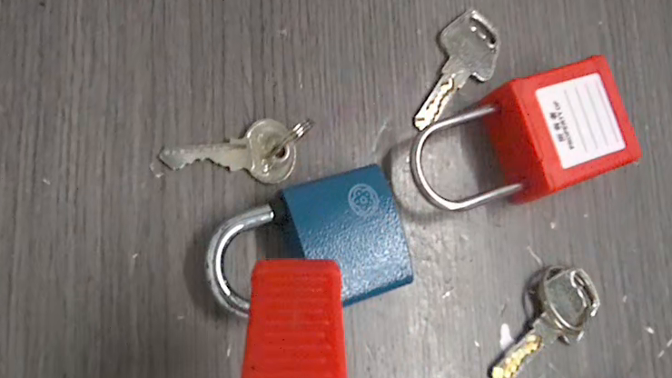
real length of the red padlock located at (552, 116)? 80 millimetres
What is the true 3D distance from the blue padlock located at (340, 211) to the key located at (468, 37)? 90 millimetres
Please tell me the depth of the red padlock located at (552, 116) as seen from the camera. 209 millimetres
